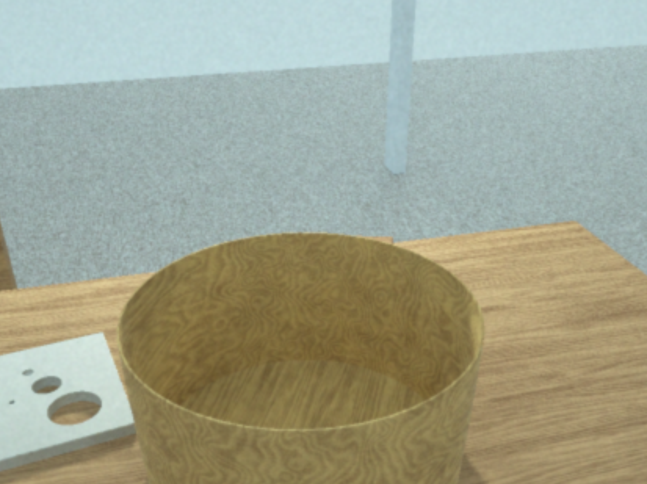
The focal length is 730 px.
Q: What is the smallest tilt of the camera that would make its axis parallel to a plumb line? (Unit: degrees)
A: 63
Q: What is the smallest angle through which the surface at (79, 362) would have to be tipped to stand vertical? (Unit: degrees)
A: 90
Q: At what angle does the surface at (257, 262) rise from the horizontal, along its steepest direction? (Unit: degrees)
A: 89
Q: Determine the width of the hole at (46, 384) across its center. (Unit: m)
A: 0.021
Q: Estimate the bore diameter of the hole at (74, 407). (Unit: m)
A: 0.037
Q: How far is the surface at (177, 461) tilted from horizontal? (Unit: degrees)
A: 88
